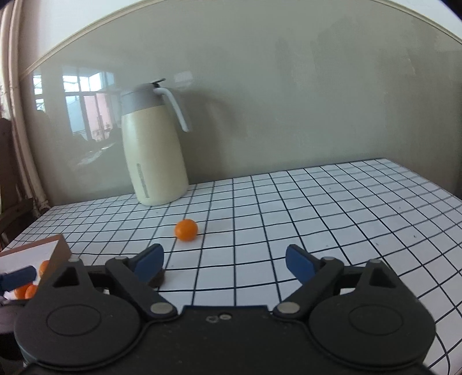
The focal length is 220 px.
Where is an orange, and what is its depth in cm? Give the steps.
Location: (185, 228)
Opposite edges: (174, 230), (197, 230)
Span in the image = 197 − 174 = 23 px
Actual span ≈ 3.6 cm
Distance from the camera = focal length × actual span / span in the image = 220 × 3.6 / 23 = 34.4 cm
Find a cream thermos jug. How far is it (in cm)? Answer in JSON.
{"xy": [150, 138], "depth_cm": 42.4}
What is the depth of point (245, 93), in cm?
50.5
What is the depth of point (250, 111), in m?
0.523
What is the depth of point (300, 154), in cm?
56.0
